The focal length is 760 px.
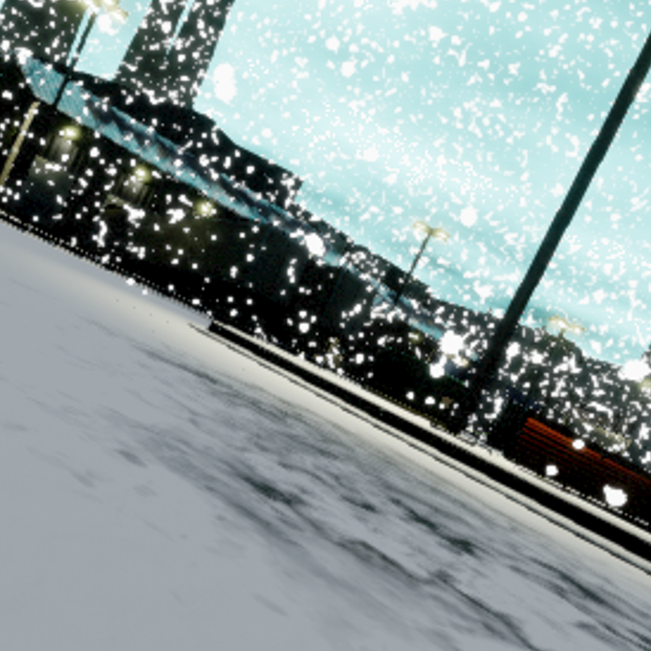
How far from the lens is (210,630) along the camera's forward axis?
4.29 feet

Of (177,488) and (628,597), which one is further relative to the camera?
(628,597)

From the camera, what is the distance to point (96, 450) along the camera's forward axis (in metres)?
2.10

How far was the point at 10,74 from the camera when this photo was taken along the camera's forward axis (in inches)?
1491

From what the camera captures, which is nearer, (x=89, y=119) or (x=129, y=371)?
(x=129, y=371)

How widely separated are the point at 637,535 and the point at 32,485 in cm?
788

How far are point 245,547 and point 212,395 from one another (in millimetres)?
2875

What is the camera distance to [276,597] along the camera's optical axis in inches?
66.2

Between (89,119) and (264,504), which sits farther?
(89,119)

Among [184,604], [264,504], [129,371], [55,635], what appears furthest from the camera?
[129,371]

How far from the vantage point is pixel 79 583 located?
1.21m

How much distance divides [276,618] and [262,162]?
165ft

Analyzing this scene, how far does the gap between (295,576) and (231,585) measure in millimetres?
344

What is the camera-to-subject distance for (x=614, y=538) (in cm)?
843

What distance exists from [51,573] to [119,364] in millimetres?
3035

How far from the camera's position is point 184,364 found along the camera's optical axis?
5952mm

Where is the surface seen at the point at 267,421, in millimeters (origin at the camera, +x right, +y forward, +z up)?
(-412, 4975, -641)

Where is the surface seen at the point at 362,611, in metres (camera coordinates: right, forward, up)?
(0.08, 1.88, -0.71)

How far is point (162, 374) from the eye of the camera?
183 inches

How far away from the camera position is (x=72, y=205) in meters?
42.1

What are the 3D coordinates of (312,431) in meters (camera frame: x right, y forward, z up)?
(-0.14, 5.70, -0.80)

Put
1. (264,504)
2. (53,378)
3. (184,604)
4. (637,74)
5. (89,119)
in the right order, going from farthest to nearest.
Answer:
(89,119) > (637,74) > (53,378) > (264,504) > (184,604)

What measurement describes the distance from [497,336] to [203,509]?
1158cm
